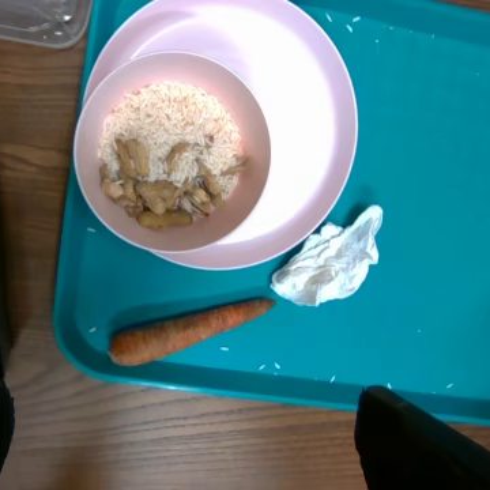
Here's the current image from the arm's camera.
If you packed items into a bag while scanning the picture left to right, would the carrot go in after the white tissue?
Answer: No
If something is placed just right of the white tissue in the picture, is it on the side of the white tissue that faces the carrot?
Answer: No
